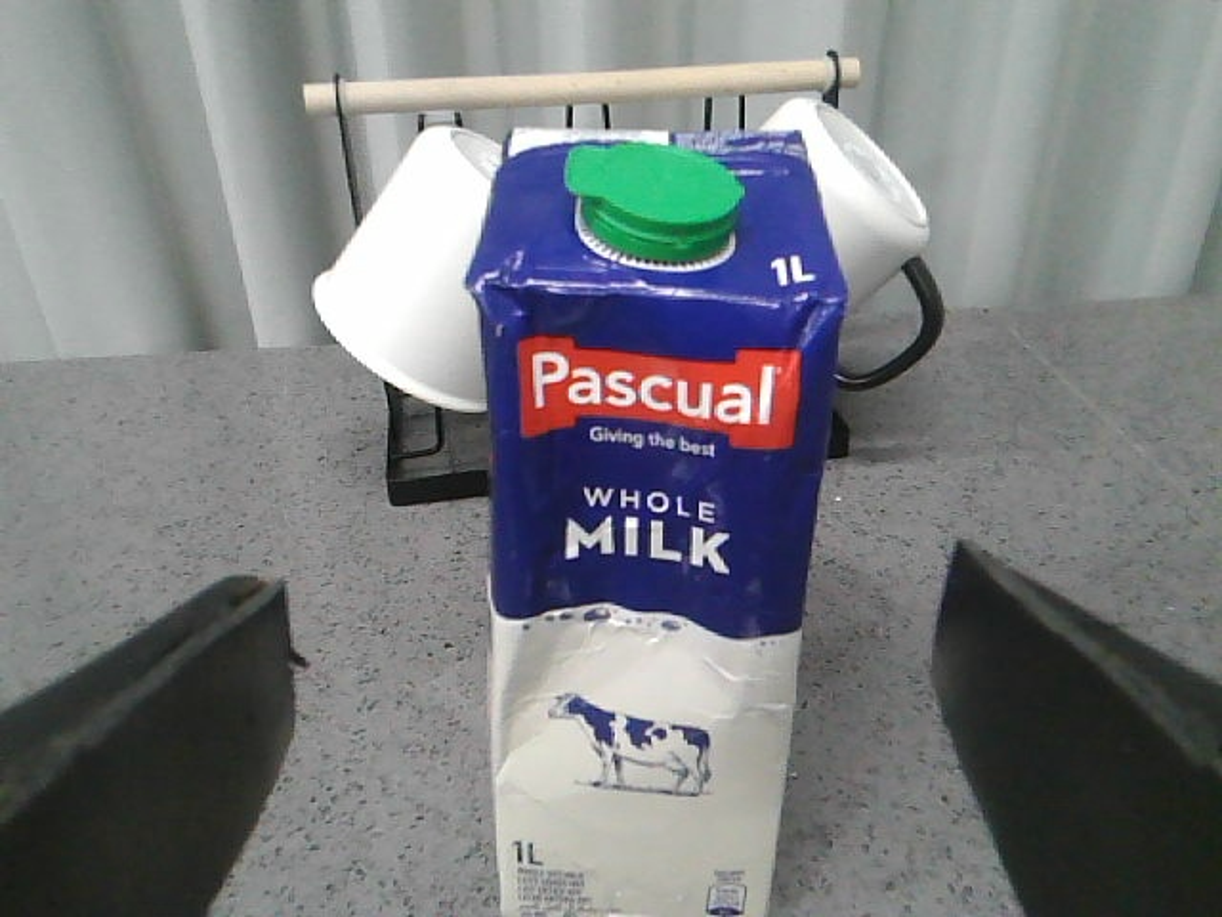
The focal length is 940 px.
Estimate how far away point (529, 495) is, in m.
0.19
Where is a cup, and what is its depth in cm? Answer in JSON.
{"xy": [392, 300], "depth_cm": 36.1}
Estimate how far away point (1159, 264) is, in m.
0.63
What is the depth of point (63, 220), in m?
0.54
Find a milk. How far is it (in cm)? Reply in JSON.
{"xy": [659, 390], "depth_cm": 18.1}
